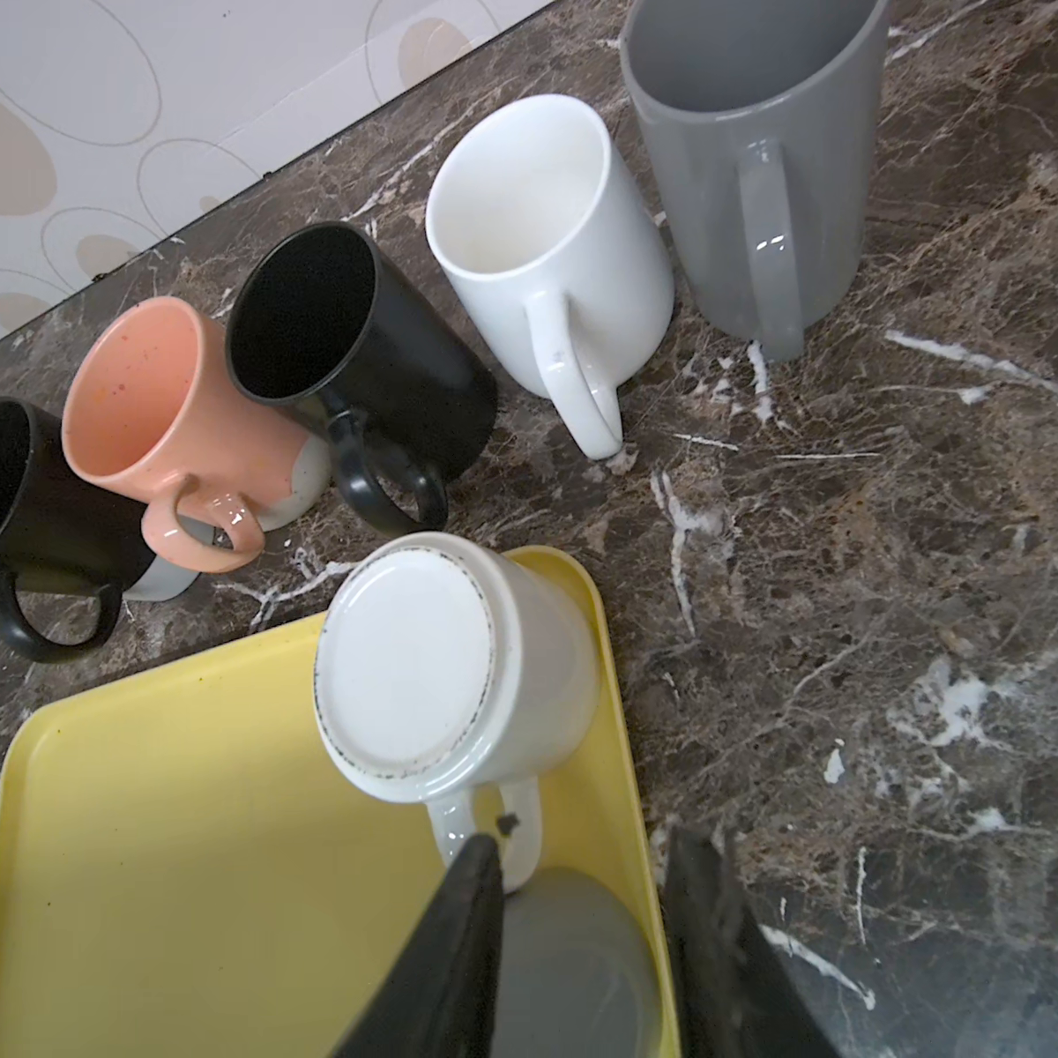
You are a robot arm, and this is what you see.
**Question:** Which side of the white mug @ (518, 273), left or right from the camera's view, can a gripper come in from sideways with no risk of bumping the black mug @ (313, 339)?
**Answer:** right

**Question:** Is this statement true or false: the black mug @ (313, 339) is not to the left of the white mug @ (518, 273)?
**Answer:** false

